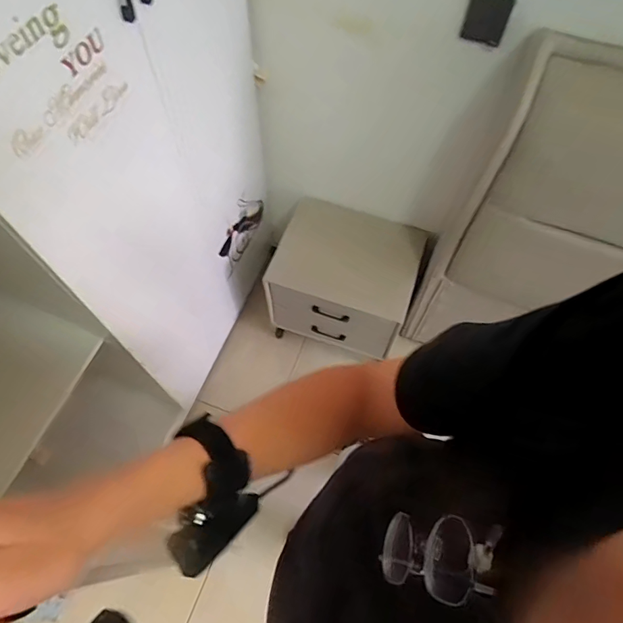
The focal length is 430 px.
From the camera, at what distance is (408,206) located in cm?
174.5

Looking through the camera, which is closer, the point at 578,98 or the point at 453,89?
the point at 578,98

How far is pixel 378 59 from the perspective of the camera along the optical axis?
104.2cm

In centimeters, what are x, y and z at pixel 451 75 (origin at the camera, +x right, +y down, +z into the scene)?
(33.5, -56.4, 103.6)

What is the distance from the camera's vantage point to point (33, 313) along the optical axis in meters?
1.079

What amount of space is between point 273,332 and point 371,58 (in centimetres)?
103.5

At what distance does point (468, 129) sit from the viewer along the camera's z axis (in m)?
1.284

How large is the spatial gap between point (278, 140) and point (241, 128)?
193mm

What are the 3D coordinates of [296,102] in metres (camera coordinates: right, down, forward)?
(-0.045, -0.652, 1.353)

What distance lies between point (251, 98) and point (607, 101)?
89.1 centimetres

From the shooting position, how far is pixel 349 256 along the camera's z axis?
1.504m

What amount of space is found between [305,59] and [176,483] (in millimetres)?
1161

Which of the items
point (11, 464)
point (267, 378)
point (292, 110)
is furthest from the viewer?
point (267, 378)

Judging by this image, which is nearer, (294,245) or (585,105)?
(585,105)

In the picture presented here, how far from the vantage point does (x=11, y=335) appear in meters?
1.070

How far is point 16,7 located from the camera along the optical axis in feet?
2.342

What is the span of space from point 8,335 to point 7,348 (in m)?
0.034

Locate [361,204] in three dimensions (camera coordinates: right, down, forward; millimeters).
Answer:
(208, -443, 1794)

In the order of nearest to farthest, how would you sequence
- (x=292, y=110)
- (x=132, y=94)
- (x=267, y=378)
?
(x=132, y=94)
(x=292, y=110)
(x=267, y=378)

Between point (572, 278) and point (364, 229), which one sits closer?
point (572, 278)

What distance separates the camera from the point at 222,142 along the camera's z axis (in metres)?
1.330

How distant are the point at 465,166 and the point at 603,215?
1.954 feet

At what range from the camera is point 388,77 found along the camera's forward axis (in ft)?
3.607
